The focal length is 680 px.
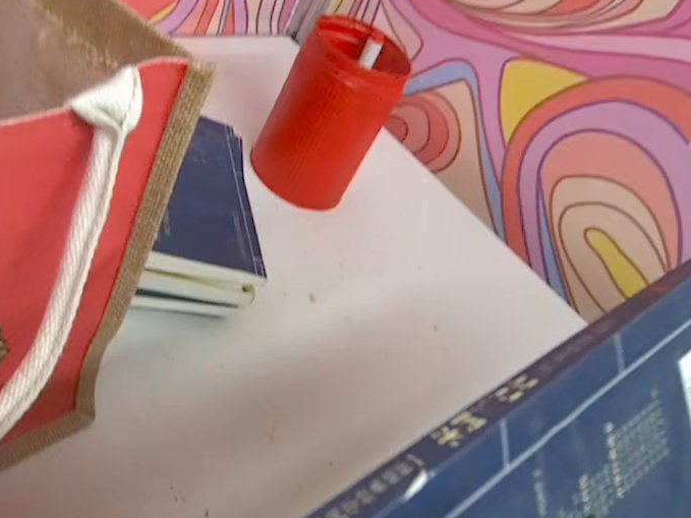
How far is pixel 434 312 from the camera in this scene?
669mm

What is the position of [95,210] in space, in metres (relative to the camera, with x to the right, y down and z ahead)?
(-0.095, -0.018, 0.245)

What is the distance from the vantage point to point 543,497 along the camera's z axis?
154 millimetres

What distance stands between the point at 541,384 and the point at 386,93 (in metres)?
0.499

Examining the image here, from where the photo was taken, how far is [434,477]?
12.9cm

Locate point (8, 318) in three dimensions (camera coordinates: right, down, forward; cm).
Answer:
(-14.9, 2.4, 28.4)

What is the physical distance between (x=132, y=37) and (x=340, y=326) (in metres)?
0.353

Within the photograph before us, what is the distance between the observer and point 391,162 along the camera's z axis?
0.838 metres

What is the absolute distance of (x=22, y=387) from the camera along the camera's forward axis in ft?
0.810

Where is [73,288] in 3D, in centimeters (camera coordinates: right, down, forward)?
(-10.5, 1.0, 25.0)

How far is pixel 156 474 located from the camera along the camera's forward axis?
16.38 inches

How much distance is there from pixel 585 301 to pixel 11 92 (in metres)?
0.693

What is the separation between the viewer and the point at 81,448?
40.1cm

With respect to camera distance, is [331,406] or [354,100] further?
[354,100]

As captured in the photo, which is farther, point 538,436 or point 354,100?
point 354,100

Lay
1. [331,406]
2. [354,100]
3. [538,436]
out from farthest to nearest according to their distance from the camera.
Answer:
[354,100]
[331,406]
[538,436]

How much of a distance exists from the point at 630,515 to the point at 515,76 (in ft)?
2.379

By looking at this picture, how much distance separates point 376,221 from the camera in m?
0.732

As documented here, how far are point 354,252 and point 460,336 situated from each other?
11.8 cm

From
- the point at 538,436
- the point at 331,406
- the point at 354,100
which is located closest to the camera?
the point at 538,436

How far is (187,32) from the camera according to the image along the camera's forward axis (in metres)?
0.867

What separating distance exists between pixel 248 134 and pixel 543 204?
36.1 cm
